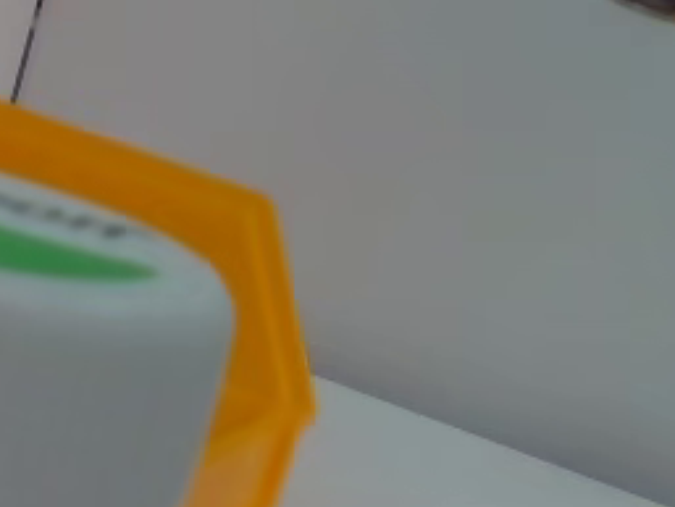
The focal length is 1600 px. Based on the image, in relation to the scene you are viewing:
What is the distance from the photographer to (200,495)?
445 mm

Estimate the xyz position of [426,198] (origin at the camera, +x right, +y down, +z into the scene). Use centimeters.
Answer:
(4.5, -2.8, 80.4)

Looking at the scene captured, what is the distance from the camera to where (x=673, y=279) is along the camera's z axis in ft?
2.562

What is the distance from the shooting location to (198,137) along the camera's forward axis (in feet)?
2.713

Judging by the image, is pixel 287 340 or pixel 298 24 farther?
pixel 298 24

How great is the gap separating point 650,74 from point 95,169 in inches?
13.75

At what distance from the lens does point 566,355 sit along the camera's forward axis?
797 millimetres

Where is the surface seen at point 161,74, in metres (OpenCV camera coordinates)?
(-0.090, -0.091, 0.827)

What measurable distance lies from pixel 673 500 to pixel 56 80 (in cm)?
38.2

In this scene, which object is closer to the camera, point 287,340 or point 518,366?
point 287,340

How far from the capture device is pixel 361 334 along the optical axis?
0.819 meters

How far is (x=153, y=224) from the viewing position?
507 mm

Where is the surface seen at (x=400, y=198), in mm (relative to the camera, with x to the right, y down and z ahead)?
(32, -28, 807)

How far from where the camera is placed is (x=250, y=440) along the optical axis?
46.9 centimetres

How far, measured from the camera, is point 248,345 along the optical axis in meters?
0.502

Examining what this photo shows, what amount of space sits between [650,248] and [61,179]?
14.16 inches

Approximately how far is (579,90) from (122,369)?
2.359ft

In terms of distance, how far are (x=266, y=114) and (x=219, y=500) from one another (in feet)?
1.260

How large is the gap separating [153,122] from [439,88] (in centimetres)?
15.0

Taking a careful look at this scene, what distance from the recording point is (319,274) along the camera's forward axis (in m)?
0.821
